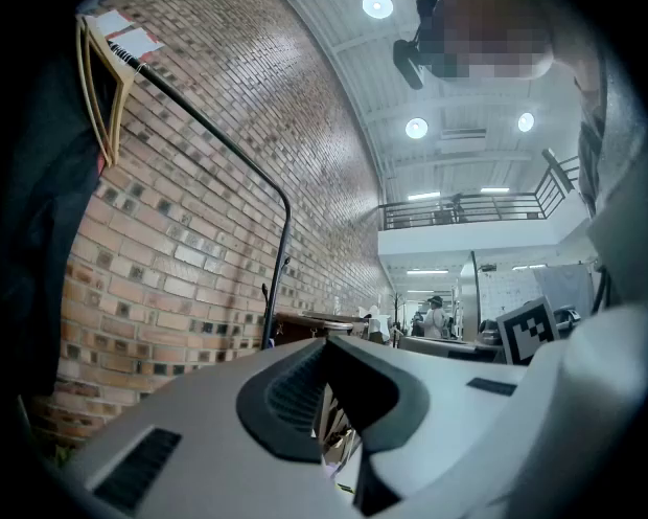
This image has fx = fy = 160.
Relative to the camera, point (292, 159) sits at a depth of 40.7 inches.
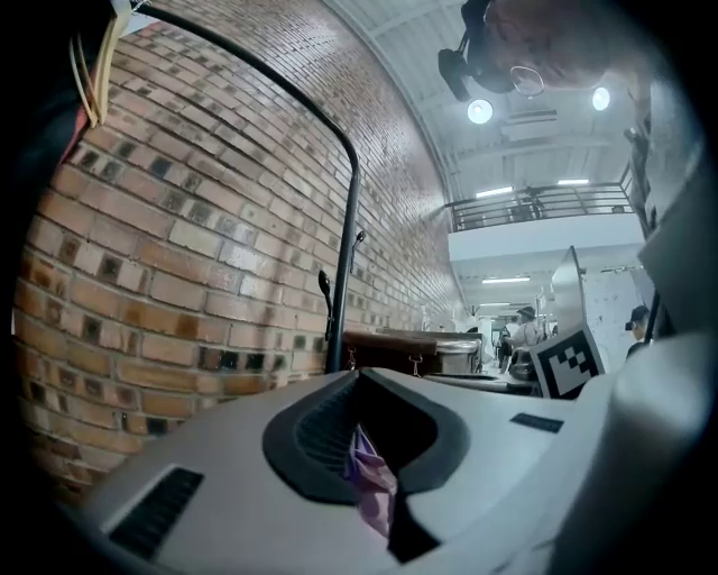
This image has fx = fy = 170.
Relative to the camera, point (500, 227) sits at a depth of 111.3 inches.
